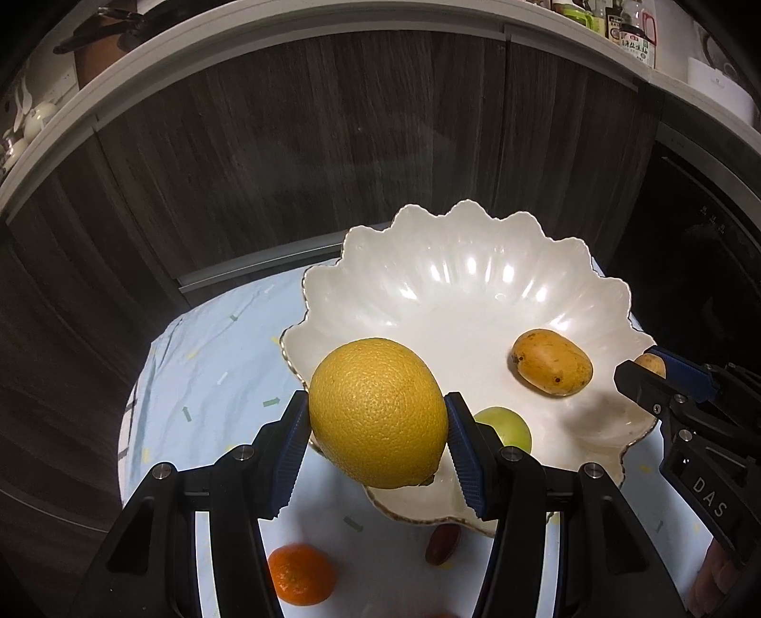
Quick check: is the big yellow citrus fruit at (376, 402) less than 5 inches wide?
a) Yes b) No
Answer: a
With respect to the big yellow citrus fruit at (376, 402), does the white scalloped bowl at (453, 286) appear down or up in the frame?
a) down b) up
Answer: b
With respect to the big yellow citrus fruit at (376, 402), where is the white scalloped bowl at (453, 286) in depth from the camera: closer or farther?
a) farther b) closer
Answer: a
